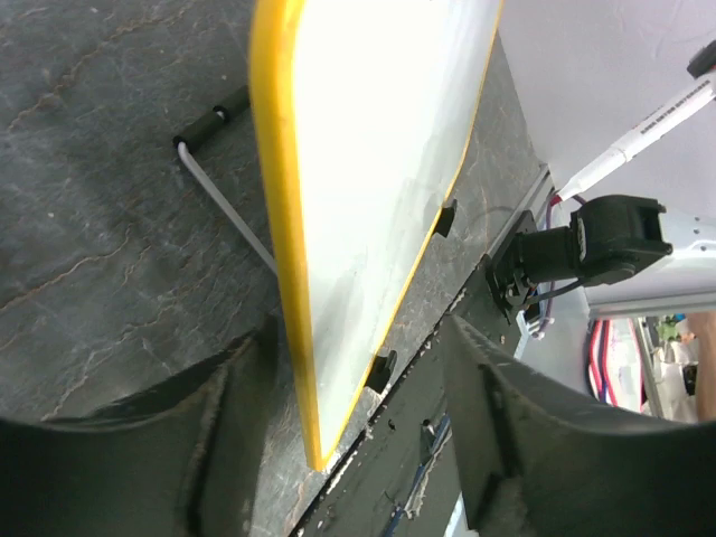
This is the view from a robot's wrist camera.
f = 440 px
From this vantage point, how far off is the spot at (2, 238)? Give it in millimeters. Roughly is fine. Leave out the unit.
145
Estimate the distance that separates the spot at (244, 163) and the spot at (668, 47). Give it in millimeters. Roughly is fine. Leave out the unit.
675
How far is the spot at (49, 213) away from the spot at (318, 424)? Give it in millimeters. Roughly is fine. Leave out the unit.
125
